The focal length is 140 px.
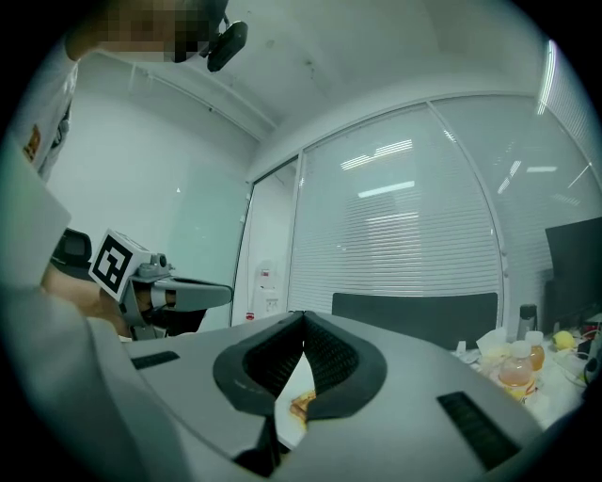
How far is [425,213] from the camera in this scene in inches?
23.06

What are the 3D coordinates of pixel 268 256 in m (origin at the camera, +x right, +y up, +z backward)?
(-0.521, -0.234, -2.108)

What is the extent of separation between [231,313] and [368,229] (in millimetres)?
1743

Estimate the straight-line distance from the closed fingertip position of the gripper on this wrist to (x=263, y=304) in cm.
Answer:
213.0

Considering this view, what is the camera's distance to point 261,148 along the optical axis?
81.34 inches

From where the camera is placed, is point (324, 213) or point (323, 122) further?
point (323, 122)

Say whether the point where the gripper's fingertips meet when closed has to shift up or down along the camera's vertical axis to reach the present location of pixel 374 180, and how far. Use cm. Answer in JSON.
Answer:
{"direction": "up", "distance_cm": 44.4}

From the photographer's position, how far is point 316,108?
1461mm

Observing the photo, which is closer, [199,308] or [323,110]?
[199,308]

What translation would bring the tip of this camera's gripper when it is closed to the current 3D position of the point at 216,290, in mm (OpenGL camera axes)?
(-105, -11, -56)

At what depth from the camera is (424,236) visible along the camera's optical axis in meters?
0.567

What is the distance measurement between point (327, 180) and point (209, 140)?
1.861m

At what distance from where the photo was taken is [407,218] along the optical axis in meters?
0.641

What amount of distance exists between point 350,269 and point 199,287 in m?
0.743

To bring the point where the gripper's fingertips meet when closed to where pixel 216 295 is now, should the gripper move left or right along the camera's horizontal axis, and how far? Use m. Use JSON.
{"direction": "left", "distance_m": 0.105}

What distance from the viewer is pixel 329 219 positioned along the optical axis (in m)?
0.953

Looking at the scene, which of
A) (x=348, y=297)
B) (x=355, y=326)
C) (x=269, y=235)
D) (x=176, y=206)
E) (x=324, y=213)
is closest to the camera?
(x=355, y=326)

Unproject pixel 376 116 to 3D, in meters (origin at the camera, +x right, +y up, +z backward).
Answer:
(0.622, 1.053, -0.887)

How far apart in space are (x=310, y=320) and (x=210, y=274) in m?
1.724

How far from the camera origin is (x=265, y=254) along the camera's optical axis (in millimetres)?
2101

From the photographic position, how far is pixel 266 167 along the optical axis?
5.583ft

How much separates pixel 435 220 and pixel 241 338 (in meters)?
0.850

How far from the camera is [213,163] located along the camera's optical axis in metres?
1.580

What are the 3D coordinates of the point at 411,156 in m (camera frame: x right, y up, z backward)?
(0.679, 0.528, -0.683)

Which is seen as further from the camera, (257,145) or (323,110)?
(257,145)

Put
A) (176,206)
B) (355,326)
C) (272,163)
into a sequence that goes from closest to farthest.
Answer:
(355,326)
(176,206)
(272,163)

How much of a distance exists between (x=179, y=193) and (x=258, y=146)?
1.532 m
